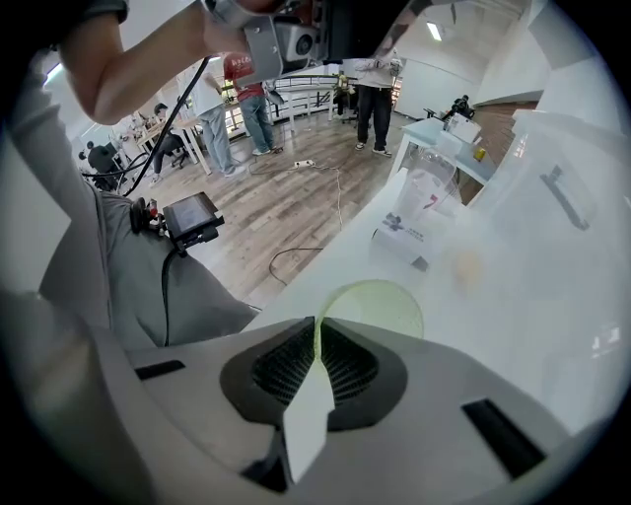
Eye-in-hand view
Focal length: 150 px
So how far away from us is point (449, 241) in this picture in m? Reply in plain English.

Point (449, 241) sits about 0.266 metres away.

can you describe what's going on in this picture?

a fisheye view from a gripper shows its jaws at a translucent pale green item by a white table, with someone close by on the left and other people standing around a bright room with a wood floor.

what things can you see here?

there's a pale green translucent round item, a gripper, white tables, a small white box, cables on a wood floor and a few people.

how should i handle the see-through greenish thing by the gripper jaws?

grip it gently by its edge and don't squeeze too hard, since it looks thin.

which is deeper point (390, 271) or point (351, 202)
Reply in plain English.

The farther one is point (351, 202).

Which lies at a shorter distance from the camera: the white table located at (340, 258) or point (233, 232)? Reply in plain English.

The white table located at (340, 258) is in front.

